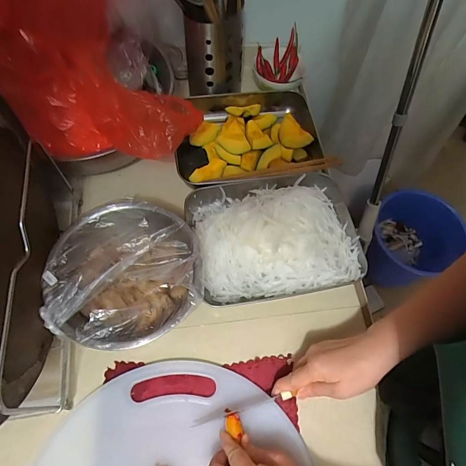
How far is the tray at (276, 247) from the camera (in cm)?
50.7
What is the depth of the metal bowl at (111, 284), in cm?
45.2
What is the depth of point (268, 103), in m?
0.574
